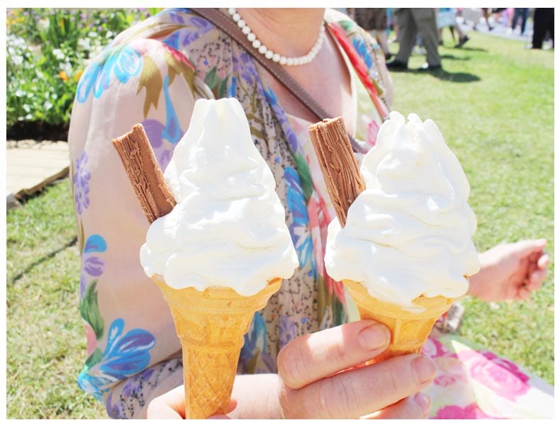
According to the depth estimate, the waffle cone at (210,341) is 43.1 cm from the camera.
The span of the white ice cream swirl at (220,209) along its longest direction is 9.3 cm.
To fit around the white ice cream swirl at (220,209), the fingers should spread 6.7 cm.
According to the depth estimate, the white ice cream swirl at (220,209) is 39.6 cm from the camera.
